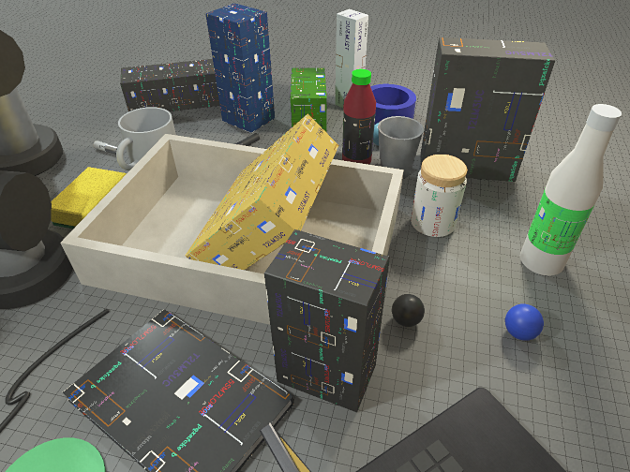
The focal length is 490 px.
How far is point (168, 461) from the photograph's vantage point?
465 mm

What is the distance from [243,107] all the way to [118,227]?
0.339 metres

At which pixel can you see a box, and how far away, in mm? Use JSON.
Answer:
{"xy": [171, 85], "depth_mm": 956}

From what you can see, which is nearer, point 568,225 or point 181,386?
point 181,386

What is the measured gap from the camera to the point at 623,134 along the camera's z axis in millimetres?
919

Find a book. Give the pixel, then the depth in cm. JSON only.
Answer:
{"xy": [179, 400], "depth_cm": 51.1}

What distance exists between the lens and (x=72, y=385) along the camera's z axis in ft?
1.725

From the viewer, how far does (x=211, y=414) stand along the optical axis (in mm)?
499

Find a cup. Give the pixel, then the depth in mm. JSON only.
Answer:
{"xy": [398, 148], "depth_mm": 766}

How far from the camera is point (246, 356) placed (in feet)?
1.863

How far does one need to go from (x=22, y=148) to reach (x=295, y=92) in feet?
1.525

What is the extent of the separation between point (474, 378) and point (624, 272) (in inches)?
11.58

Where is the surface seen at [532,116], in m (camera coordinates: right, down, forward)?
(0.330, -0.181, 0.727)

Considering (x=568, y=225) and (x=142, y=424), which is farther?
(x=568, y=225)

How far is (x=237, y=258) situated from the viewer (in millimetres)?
600

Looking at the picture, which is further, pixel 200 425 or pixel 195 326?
pixel 195 326

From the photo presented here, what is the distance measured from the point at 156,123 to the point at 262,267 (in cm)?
37.1

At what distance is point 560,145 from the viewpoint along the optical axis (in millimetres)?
891

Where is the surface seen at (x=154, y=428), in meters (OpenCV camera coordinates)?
(-0.158, 0.190, 0.489)

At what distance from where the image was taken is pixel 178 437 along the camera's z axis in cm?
48.2
